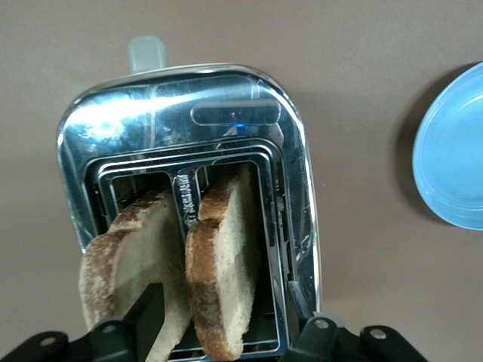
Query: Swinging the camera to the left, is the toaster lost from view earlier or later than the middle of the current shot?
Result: Later.
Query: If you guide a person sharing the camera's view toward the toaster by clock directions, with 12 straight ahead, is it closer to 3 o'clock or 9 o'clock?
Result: 9 o'clock.
